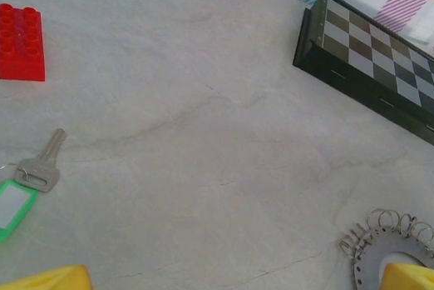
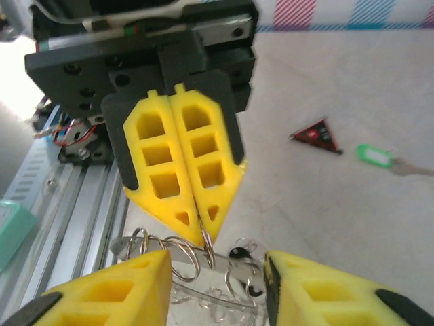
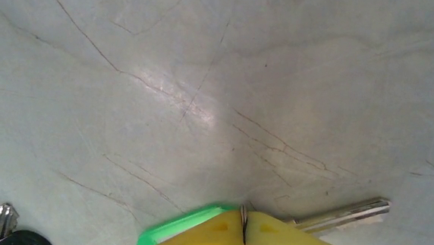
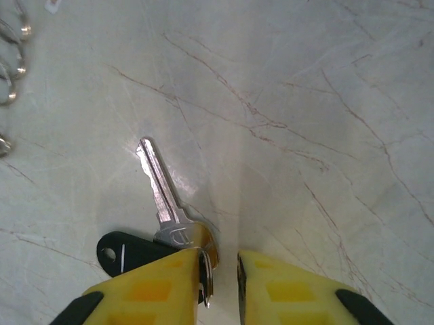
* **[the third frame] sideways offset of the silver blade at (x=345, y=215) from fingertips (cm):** right by 3.1
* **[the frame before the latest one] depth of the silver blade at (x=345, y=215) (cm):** 9.1
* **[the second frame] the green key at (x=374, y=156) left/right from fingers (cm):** right by 20.1
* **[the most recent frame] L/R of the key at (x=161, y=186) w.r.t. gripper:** left
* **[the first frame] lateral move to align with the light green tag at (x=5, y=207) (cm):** left by 13.9
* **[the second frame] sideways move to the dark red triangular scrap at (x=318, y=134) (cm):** right by 13.8
